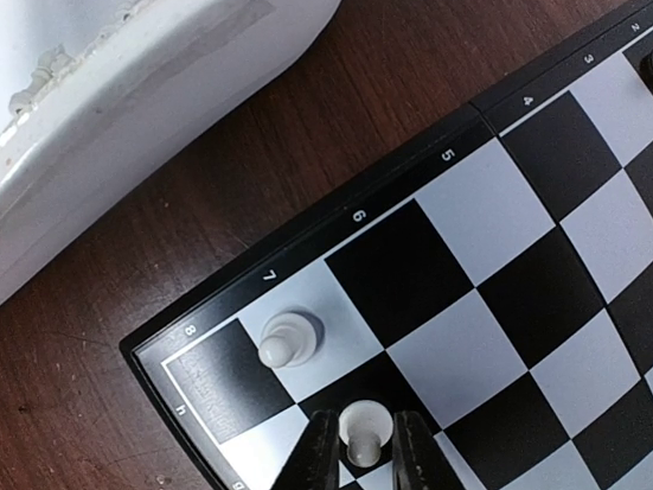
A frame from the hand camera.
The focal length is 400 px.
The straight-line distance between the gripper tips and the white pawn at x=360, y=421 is 1.2 centimetres.
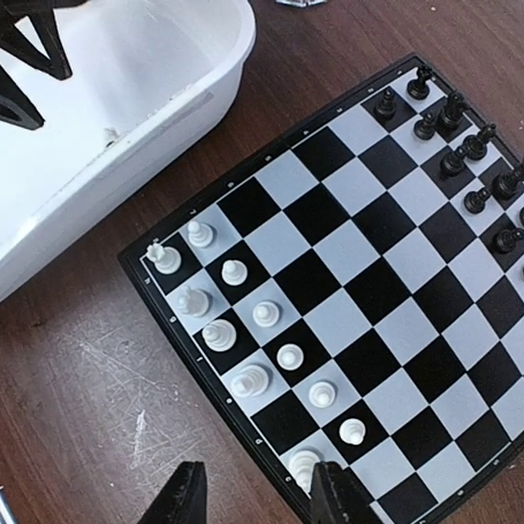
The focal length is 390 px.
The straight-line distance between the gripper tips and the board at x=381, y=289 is 17.0 centimetres.
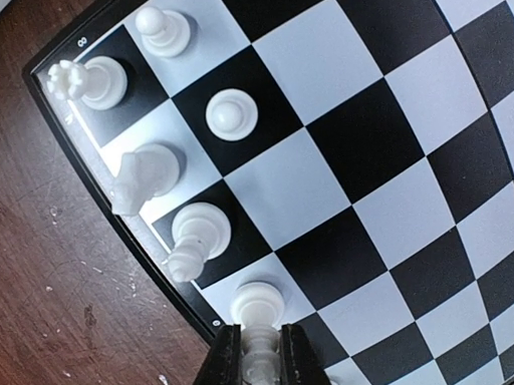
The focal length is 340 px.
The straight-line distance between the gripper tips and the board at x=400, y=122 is 8.3 centimetres.
